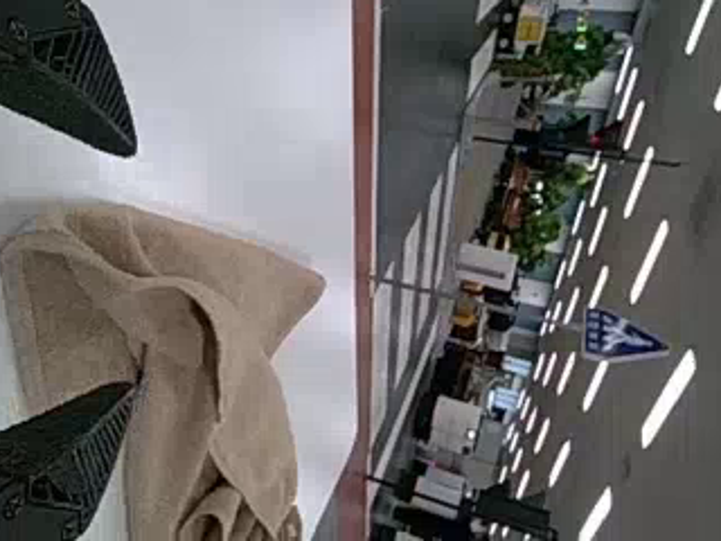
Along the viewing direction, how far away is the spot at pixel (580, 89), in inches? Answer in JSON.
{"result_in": 332.0}
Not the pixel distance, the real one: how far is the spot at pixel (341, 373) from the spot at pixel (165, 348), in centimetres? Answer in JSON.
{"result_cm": 46.2}
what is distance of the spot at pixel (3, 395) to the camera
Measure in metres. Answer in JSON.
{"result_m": 0.221}
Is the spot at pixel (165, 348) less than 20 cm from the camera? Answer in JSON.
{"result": false}
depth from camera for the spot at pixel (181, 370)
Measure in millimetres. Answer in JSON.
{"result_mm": 332}
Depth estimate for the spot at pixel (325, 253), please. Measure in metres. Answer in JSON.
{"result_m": 0.581}
